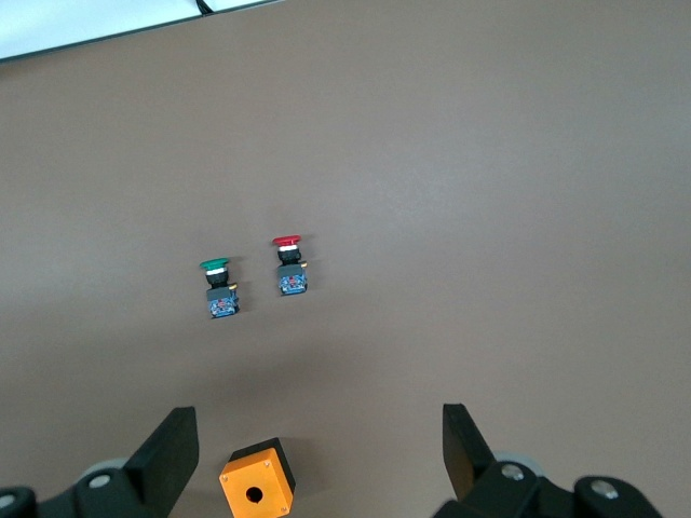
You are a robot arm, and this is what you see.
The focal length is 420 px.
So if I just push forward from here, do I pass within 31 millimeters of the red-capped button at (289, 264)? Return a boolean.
False
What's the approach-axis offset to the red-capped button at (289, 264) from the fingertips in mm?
405 millimeters.
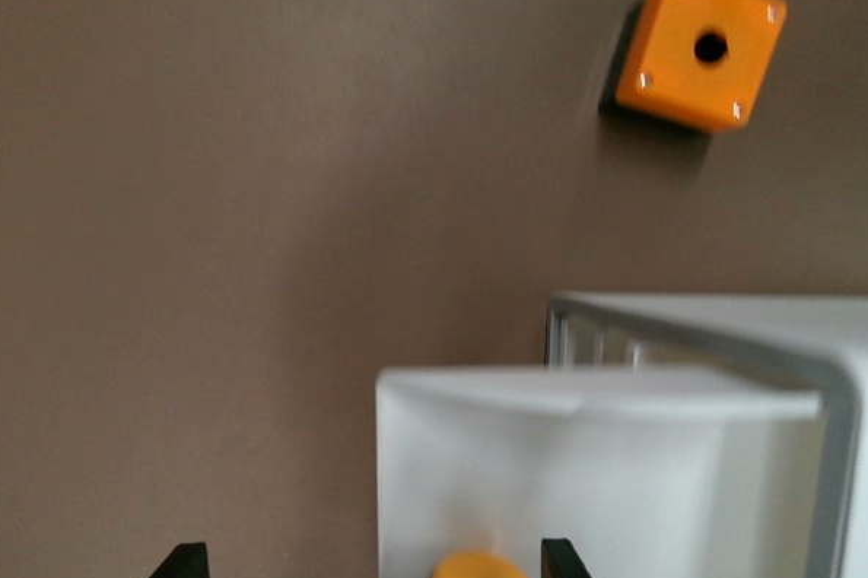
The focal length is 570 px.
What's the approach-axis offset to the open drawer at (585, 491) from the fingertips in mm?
58 millimeters.
